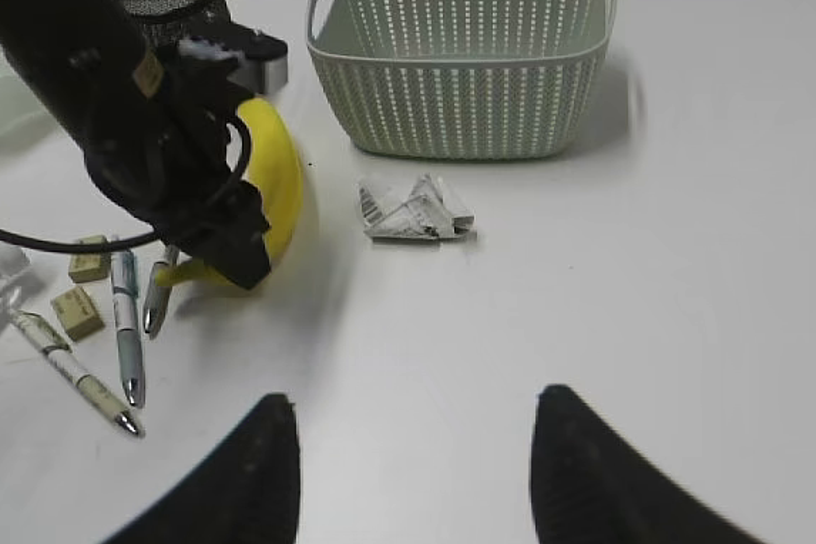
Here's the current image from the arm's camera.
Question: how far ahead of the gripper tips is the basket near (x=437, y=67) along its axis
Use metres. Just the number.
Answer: 0.36

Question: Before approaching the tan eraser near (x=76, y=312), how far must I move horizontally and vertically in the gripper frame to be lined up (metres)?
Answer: left 0.21; down 0.12

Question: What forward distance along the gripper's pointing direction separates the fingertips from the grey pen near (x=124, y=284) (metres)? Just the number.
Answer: 0.32

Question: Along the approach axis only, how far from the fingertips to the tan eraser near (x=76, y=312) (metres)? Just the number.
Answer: 0.30

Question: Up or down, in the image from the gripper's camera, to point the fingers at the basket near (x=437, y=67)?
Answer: up

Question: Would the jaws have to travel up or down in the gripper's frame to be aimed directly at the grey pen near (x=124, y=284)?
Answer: down

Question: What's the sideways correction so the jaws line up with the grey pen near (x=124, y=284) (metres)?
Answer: left 0.18

